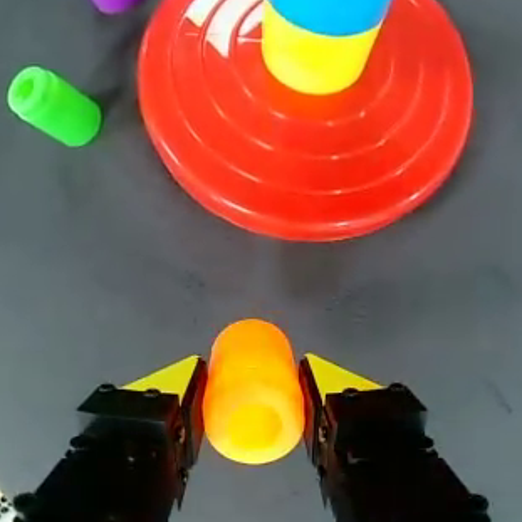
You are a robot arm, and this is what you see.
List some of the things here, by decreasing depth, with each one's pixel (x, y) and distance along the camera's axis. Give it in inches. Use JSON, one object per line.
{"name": "green plastic cylinder", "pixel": [41, 98], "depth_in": 4.7}
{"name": "yellow cup", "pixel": [304, 61], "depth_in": 4.7}

